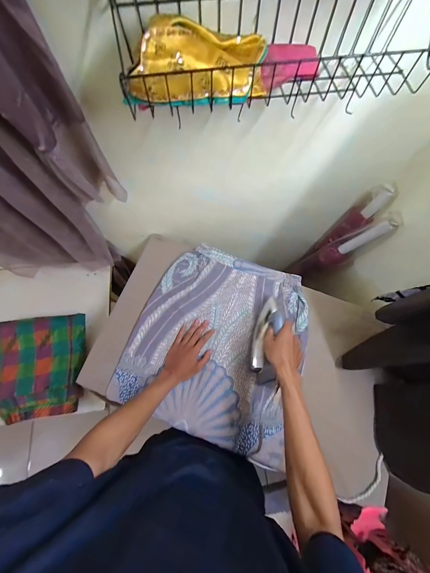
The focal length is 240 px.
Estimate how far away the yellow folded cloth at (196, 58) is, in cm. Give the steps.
Opposite edges: (126, 82), (264, 88)
True size ≈ 17.7 cm
Size in pixels = √((264 - 126)² + (88 - 82)²) = 138 px
Depth = focal length · true size / size in pixels = 240 · 17.7 / 138 = 30.8 cm
